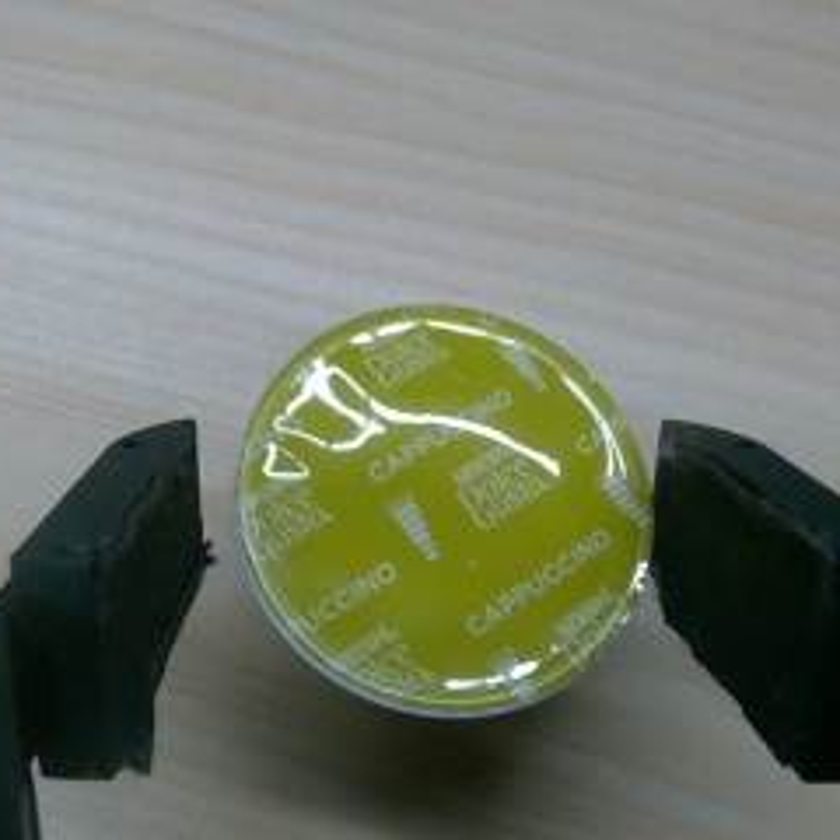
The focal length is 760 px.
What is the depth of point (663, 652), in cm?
12.5
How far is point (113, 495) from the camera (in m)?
0.076
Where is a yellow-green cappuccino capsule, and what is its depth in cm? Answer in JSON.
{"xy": [446, 526], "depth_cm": 9.5}
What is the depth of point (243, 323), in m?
0.144
